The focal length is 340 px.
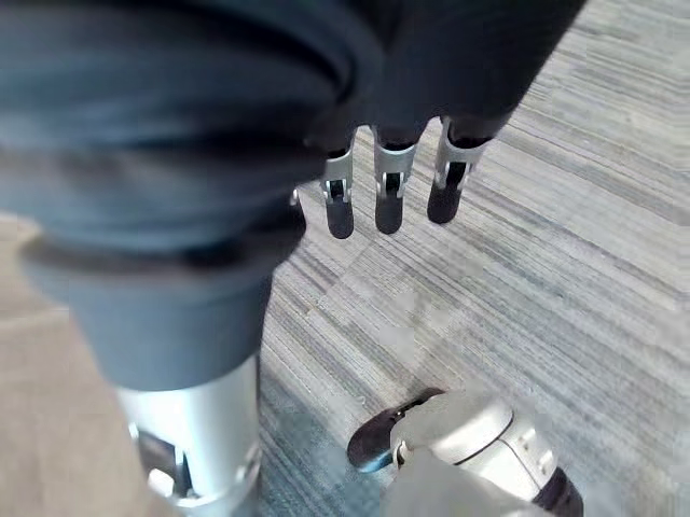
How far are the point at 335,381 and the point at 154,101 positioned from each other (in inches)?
23.12

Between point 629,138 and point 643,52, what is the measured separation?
0.18 m

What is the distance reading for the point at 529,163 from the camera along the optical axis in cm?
59.5

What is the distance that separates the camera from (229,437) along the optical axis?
0.10m

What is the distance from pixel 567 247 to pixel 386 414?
1.280 feet

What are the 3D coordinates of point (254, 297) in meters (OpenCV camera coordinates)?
(-0.014, 0.004, 0.067)

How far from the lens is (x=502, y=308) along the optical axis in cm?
54.3

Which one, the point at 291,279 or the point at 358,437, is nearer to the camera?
the point at 358,437

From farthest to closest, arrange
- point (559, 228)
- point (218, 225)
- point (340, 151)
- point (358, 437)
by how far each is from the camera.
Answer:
point (559, 228)
point (358, 437)
point (340, 151)
point (218, 225)

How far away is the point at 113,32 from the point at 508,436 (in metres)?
0.28

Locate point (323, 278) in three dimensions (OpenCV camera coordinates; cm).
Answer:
(-0.9, 0.7, 64.4)

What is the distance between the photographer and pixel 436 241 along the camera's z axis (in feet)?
1.98

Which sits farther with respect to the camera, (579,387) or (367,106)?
(579,387)

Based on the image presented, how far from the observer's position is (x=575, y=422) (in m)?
0.48

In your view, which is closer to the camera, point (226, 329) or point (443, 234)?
point (226, 329)

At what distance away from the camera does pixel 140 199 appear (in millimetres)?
42

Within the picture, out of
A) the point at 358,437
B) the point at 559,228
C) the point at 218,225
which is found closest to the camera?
the point at 218,225

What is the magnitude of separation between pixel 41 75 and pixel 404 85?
5.3cm

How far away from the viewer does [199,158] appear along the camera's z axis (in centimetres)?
4.6

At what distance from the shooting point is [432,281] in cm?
58.8

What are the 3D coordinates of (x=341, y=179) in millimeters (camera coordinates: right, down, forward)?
(6, -46, 164)

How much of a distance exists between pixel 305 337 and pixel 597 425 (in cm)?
45.3

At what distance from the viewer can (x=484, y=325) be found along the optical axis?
21.43 inches
